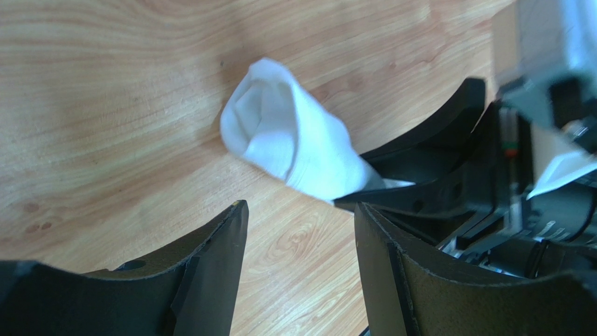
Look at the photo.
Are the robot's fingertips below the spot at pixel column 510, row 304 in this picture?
No.

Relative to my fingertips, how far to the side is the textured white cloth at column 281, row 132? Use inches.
That's 0.5 inches left.

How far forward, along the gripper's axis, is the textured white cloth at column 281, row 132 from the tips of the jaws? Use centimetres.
Something like 4.5 centimetres.

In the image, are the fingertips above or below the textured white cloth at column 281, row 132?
In the image, the fingertips are below the textured white cloth at column 281, row 132.

